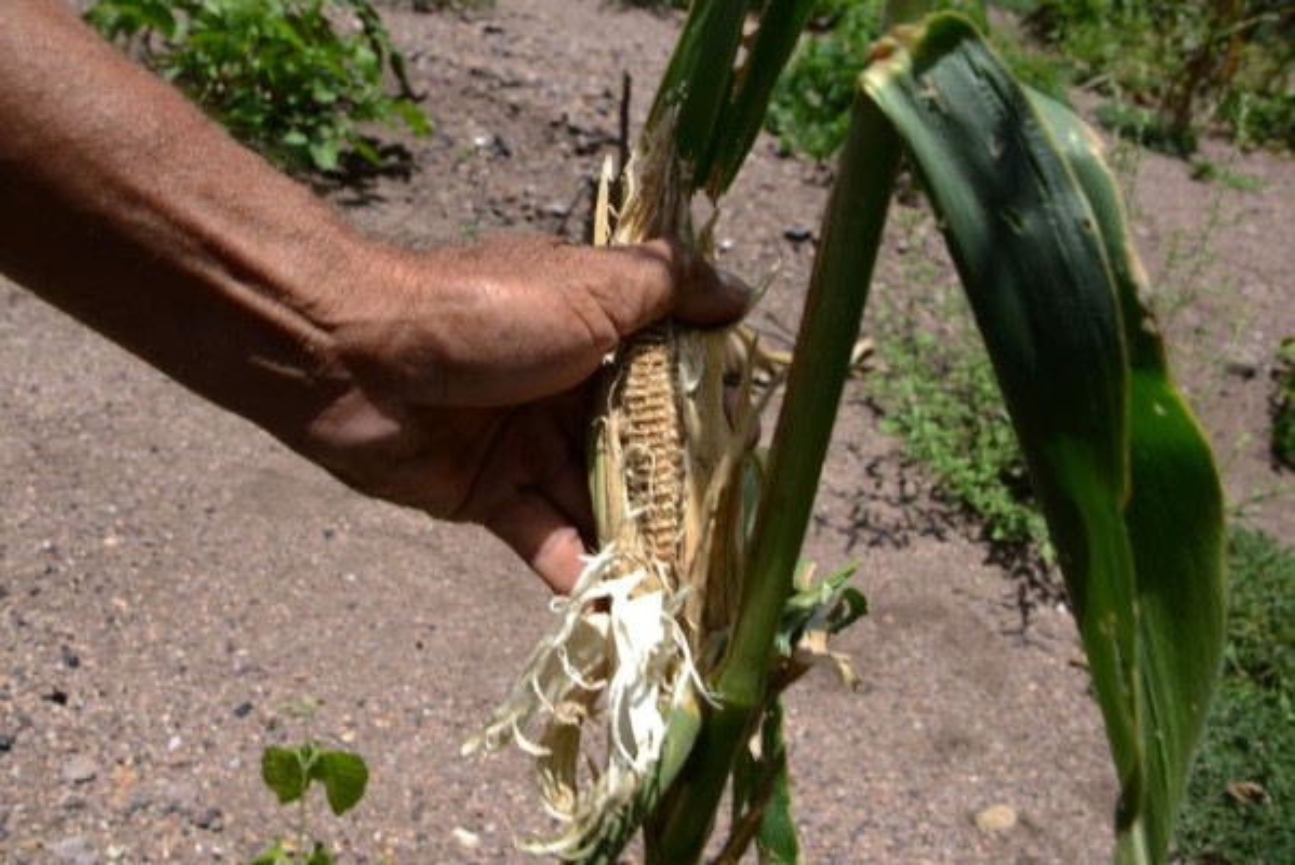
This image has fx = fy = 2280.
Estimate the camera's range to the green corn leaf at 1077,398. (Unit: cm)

That's 78.0 cm.

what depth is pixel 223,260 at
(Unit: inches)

41.5 in, roughly.

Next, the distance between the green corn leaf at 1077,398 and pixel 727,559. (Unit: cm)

They're about 25.3 cm apart.

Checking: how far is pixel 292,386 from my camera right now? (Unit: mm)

The depth is 1076 mm.

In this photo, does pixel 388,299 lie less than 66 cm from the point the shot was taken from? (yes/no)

No.

